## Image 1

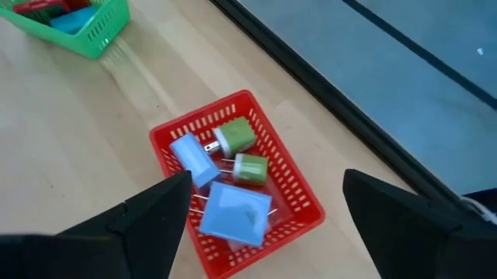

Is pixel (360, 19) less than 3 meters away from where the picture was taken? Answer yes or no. Yes.
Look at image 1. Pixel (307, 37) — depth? 1.48 meters.
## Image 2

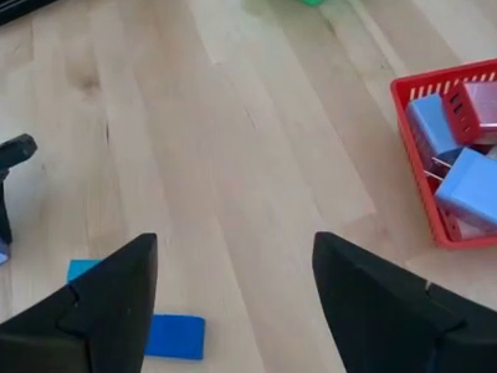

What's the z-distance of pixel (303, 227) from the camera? About 0.38 meters from the camera.
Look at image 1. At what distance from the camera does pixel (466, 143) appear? Its depth is about 1.25 meters.
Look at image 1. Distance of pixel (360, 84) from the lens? It's about 1.36 meters away.
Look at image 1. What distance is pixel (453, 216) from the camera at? It's 0.07 meters away.
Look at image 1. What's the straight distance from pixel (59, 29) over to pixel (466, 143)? It comes to 1.64 meters.
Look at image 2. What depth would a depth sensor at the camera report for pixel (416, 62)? Looks like 0.44 meters.
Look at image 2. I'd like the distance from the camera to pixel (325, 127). Maybe 0.42 meters.
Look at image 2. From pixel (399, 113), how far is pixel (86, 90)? roughly 0.37 meters
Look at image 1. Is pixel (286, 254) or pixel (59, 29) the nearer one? Pixel (286, 254) is closest.
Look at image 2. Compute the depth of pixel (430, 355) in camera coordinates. 0.06 meters or so.
